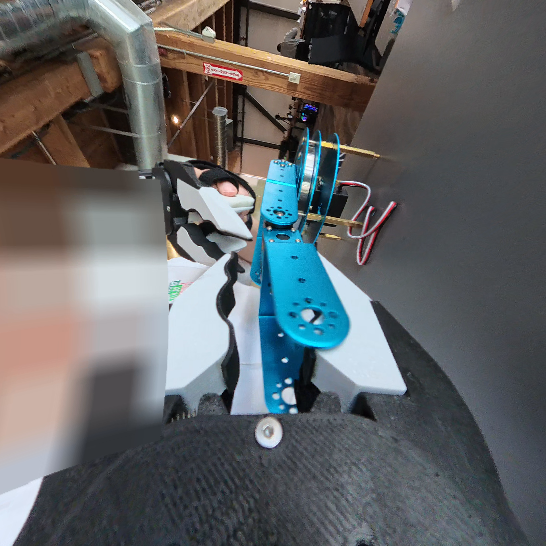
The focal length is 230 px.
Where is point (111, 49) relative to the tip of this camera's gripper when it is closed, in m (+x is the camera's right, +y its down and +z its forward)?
(-1.463, -2.010, 1.919)

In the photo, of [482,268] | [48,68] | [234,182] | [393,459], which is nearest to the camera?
[393,459]

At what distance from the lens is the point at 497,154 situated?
0.106 m

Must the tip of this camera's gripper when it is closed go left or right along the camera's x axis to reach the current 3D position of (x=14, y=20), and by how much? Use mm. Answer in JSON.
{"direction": "left", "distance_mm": 1465}

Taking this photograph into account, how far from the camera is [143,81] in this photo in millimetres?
2141

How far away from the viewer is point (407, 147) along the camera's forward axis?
0.180 metres

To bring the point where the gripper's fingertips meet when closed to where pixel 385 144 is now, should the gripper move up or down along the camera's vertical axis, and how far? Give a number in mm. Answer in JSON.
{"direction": "up", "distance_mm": 108}

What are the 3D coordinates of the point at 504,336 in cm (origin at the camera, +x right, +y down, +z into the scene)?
(9.1, 2.5, 9.0)

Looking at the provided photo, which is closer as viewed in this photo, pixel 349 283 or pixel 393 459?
pixel 393 459

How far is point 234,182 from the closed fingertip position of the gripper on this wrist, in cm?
11.3

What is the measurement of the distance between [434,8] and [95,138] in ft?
13.048

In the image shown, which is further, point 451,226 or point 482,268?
point 451,226

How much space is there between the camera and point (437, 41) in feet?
0.534

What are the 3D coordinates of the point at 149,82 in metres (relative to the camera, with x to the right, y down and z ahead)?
(-1.173, -1.809, 2.170)

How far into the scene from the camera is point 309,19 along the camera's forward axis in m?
3.391

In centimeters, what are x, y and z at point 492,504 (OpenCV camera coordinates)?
(4.2, 4.4, 4.3)

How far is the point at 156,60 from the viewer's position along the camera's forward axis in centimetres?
215.9

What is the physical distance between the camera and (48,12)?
4.856 feet

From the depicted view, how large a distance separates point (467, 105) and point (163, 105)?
10.567 ft

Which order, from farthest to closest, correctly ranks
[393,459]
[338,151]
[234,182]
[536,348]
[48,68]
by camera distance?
[48,68], [234,182], [338,151], [536,348], [393,459]

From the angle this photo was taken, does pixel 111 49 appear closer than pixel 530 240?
No

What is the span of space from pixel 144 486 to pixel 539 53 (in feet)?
0.640

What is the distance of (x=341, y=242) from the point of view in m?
0.288

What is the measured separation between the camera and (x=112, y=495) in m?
0.042

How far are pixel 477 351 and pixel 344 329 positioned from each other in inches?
2.74

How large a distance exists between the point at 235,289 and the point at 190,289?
324 mm

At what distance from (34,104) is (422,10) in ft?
8.177
